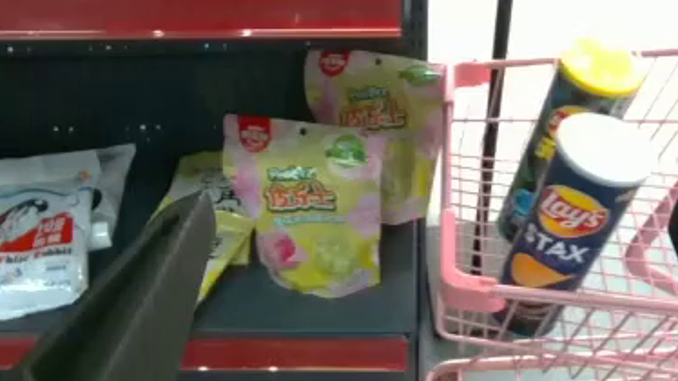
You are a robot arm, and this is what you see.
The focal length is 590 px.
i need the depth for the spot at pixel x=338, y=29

About 36.3 cm.

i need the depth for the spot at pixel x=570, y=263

About 44.4 cm.

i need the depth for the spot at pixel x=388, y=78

About 69.1 cm.

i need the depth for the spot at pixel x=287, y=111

About 80.4 cm.

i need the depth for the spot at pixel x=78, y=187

About 78.2 cm.

